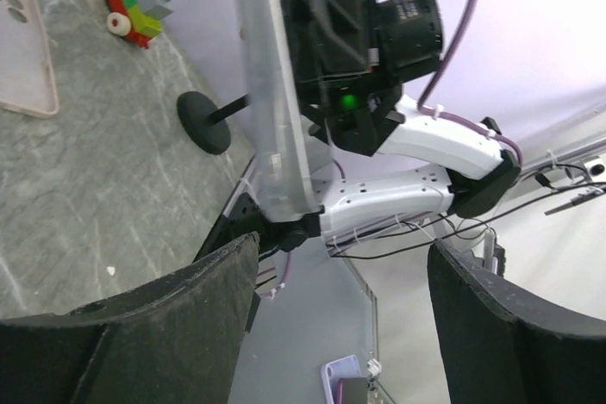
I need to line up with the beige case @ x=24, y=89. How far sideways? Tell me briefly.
Should be 12.4 in left.
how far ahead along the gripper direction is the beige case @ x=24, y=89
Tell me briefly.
About 8.7 in.
